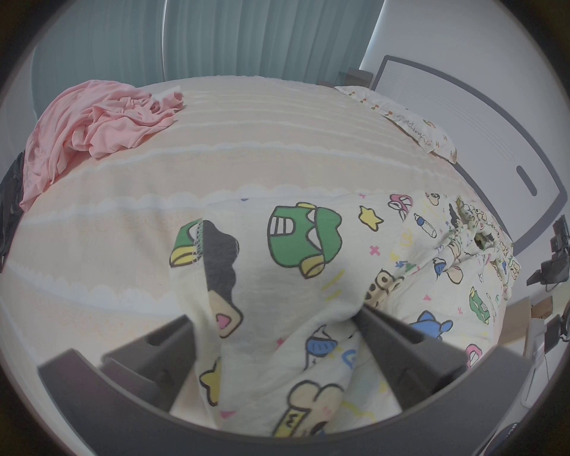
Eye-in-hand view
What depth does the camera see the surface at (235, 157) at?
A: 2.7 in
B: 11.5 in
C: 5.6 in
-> C
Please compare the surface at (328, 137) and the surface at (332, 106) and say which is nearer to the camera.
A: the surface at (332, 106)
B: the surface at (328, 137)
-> B
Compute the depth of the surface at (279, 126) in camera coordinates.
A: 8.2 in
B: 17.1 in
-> A
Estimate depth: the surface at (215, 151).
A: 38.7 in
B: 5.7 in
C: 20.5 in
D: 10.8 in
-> B
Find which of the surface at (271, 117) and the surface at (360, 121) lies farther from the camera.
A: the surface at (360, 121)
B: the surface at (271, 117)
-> A
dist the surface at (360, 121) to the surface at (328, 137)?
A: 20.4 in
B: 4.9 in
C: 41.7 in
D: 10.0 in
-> D
